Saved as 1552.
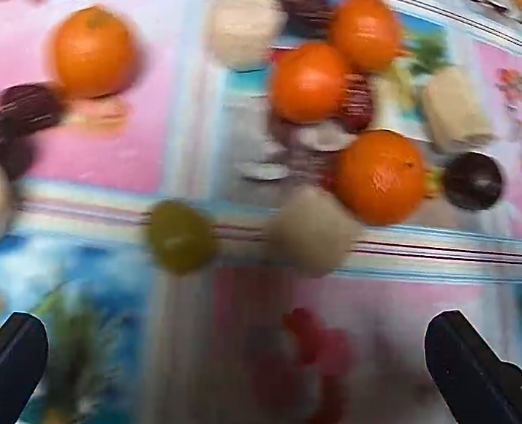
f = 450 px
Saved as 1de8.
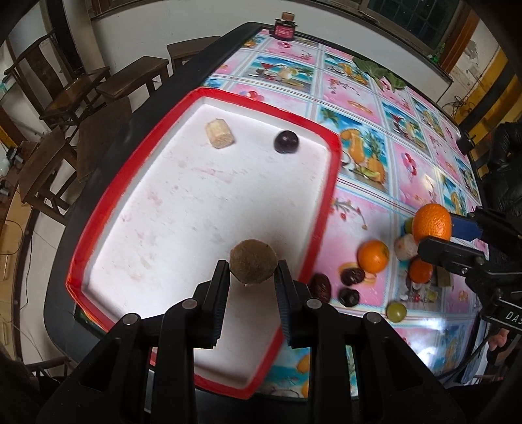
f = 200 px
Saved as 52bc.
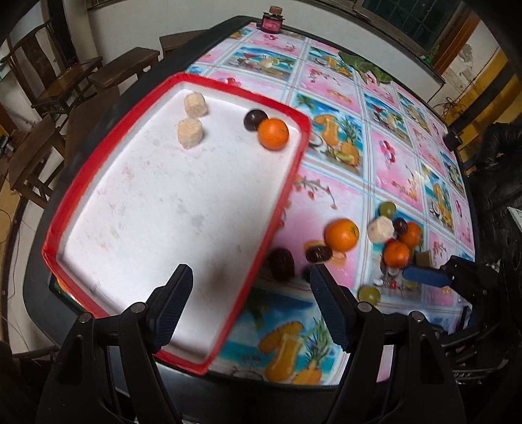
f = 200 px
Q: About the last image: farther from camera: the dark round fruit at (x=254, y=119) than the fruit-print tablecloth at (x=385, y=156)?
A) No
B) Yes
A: A
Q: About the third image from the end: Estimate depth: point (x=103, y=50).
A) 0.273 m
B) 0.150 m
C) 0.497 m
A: B
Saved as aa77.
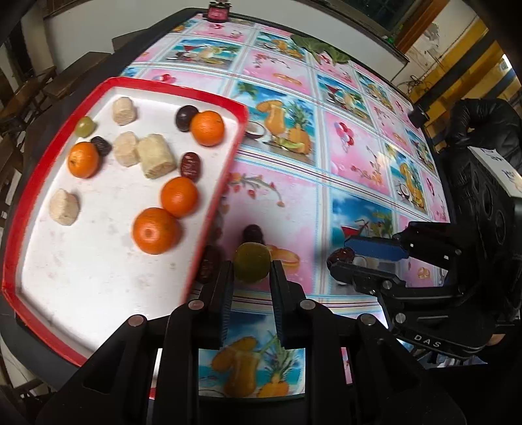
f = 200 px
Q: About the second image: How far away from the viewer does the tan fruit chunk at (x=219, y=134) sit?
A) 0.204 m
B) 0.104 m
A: A
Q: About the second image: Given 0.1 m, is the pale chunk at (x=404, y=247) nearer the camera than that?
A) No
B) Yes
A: A
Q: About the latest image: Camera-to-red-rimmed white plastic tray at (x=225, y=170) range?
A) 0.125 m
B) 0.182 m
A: B
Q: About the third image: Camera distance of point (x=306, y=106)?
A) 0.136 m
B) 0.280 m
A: B
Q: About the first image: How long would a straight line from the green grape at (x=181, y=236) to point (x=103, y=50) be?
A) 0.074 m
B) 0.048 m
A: A
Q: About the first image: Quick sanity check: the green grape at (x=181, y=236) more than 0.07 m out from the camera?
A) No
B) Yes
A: B
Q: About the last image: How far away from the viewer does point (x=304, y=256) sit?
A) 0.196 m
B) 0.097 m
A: A
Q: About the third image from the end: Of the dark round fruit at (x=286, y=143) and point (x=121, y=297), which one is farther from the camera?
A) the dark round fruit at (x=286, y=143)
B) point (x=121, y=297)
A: A
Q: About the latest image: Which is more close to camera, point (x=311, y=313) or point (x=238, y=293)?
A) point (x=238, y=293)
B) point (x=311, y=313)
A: B
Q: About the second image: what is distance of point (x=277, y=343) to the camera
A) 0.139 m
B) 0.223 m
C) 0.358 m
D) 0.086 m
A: A
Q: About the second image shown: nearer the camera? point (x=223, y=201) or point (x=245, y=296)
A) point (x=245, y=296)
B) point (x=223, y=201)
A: A
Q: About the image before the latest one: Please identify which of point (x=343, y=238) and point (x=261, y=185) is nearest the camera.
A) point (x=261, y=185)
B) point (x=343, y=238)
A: B
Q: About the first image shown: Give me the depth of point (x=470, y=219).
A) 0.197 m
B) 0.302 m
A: A
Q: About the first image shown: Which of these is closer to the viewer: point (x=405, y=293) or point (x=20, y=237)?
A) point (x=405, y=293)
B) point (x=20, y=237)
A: B
